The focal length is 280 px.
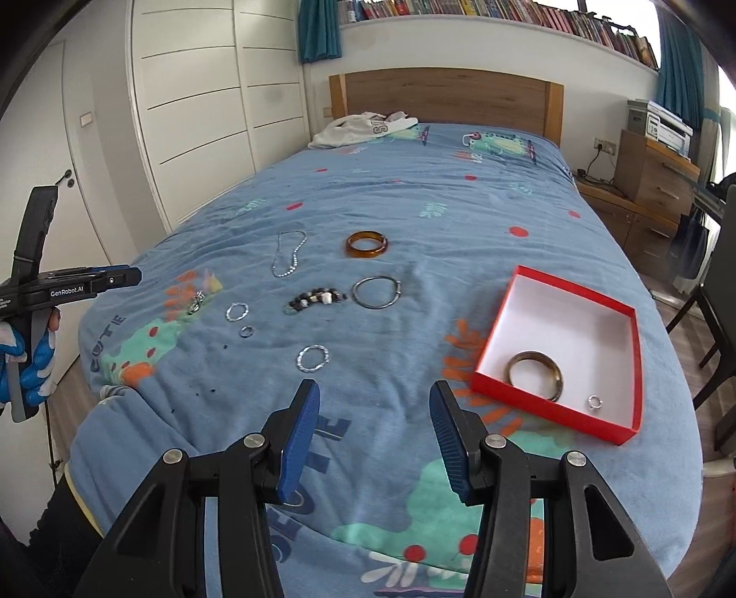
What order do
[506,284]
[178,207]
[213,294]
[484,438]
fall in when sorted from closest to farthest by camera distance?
[484,438]
[506,284]
[213,294]
[178,207]

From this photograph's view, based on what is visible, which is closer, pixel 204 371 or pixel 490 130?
pixel 204 371

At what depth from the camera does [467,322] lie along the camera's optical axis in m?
0.350

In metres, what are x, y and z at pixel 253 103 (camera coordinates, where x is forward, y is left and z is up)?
(1.273, 0.746, 1.298)

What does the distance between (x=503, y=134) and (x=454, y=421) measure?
1587 millimetres

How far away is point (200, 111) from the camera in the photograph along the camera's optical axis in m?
0.965

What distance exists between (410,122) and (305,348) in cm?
150.5

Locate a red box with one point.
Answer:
(633, 349)

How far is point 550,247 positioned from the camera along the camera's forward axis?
47.5cm

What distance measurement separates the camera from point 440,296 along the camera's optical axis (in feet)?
1.272

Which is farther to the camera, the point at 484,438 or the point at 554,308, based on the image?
the point at 554,308

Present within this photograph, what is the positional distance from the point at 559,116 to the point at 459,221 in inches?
58.22

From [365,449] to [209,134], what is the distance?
161.3 cm

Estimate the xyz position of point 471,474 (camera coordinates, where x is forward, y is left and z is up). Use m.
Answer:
(0.065, -0.026, -0.044)

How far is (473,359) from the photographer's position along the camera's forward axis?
312 millimetres

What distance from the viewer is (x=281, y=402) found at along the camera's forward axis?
29.2 cm

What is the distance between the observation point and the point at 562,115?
1141 millimetres

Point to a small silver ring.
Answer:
[595, 401]

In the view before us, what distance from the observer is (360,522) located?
0.203 metres

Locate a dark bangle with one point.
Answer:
(534,374)
